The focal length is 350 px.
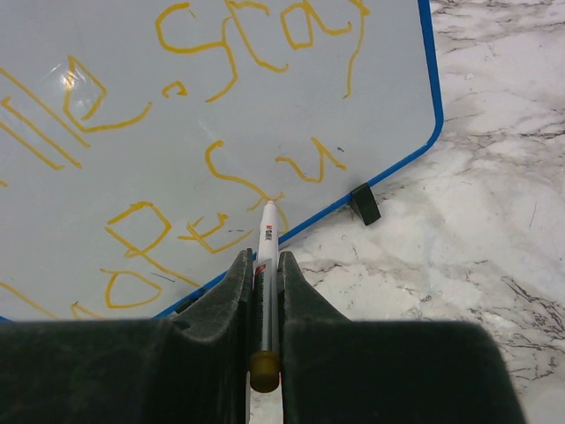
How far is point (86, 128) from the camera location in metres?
0.155

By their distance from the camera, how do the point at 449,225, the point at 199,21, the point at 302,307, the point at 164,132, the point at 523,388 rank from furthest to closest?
the point at 449,225 > the point at 523,388 > the point at 164,132 > the point at 199,21 > the point at 302,307

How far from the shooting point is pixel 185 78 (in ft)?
0.516

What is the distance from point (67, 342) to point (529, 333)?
9.87 inches

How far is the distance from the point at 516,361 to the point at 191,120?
23.1 centimetres

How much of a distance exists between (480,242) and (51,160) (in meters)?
0.254

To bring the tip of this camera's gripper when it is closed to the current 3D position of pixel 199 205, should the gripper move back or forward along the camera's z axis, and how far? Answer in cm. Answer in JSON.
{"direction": "forward", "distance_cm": 5.3}

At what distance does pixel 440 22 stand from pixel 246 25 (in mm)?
227

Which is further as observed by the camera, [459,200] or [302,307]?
[459,200]

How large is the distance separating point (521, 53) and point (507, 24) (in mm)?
32

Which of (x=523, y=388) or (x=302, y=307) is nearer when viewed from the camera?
(x=302, y=307)

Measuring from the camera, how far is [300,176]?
0.215 m

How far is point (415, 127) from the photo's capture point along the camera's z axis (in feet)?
0.734

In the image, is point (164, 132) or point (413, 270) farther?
point (413, 270)

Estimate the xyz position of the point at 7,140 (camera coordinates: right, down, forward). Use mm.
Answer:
(-119, -32, 147)

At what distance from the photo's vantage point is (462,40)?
0.287m

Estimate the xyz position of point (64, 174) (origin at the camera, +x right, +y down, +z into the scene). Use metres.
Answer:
(-0.106, -0.019, 0.164)

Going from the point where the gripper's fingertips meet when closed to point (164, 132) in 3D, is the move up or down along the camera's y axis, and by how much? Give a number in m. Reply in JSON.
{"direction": "up", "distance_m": 0.059}

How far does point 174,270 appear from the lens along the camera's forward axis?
0.226 m

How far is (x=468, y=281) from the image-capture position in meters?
0.226

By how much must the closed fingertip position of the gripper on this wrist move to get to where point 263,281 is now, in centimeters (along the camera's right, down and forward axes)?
(-0.2, 0.4, -2.5)

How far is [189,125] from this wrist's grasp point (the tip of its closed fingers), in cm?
7.9

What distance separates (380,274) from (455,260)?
5.0 cm

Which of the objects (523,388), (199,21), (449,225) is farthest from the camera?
(449,225)

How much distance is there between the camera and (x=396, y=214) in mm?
251

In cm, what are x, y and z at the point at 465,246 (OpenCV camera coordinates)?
(12.2, 2.2, 23.3)

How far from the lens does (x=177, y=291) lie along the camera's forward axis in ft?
0.780
